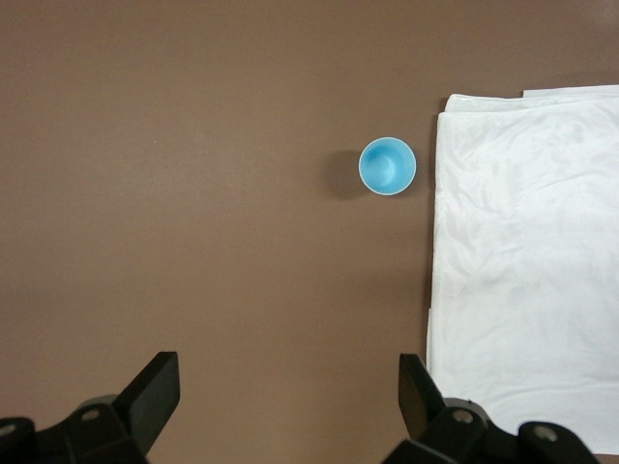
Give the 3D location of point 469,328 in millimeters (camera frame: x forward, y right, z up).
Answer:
(593, 250, -146)

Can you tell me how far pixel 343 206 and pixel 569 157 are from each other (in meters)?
0.35

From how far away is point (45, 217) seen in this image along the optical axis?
1.988 feet

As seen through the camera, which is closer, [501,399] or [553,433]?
[553,433]

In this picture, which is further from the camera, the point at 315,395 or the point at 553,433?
the point at 315,395

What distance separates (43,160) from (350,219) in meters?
0.50

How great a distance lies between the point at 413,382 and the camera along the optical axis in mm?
127

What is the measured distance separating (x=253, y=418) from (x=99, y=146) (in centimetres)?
51.3

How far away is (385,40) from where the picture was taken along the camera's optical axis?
1.862ft

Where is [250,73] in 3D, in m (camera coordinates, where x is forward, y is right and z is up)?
(0.577, -0.097, 0.251)

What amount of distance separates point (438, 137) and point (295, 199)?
23.9 cm

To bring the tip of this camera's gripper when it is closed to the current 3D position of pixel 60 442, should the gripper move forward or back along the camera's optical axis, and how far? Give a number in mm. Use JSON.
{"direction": "back", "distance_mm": 63}

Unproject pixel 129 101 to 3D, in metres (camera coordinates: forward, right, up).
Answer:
(0.585, -0.289, 0.211)

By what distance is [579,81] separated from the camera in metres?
0.56

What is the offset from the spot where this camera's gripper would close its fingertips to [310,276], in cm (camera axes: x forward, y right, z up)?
(44.1, 0.8, -0.3)

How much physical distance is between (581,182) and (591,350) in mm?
266

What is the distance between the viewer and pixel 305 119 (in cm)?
58.2

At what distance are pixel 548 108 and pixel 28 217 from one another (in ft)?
2.75

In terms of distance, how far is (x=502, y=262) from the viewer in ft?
1.92

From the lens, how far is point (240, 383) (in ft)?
2.05

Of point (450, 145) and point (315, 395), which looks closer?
point (450, 145)

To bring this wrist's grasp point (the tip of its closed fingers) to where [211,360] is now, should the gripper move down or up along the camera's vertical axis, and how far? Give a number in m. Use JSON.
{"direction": "down", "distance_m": 0.144}

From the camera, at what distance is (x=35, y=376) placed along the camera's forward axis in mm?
632

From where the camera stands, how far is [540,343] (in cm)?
58.9

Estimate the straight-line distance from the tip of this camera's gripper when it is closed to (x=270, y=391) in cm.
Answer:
50.6
